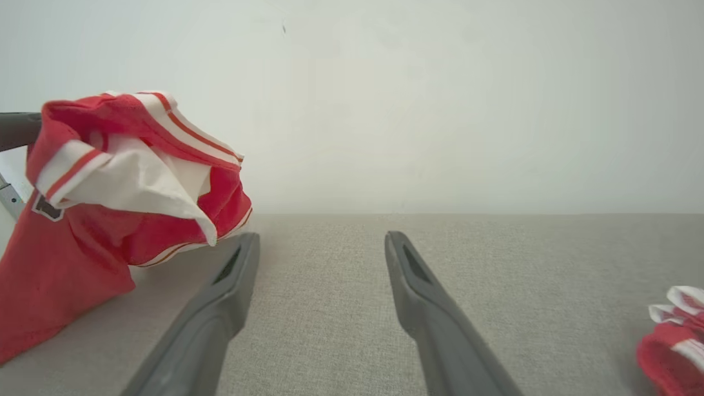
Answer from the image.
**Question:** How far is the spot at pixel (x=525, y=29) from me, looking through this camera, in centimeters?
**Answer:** 41.0 centimeters.

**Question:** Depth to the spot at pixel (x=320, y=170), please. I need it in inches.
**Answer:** 22.4 inches.

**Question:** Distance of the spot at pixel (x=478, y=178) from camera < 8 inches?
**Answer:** No.

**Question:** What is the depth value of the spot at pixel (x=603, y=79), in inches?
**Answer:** 16.5 inches.

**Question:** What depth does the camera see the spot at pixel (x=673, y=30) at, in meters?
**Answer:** 0.377 meters.

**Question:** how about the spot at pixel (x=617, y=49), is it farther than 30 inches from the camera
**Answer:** No.

